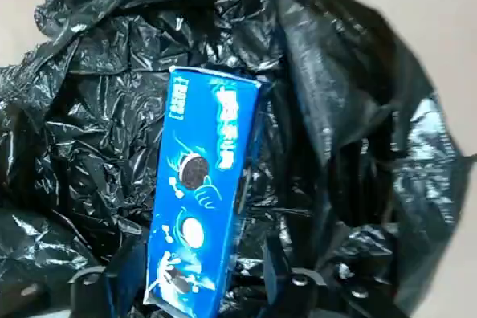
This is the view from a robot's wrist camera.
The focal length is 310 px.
Input: How far is the blue-and-white pouch near (202, 190) from where the picture was taken? I need it in centimeters.
Output: 19.4
Input: You're looking through the wrist camera. How would you move to aim straight at the blue-and-white pouch near (202, 190)? I need it in centimeters.
Output: 0.4 to the left and 1.9 up
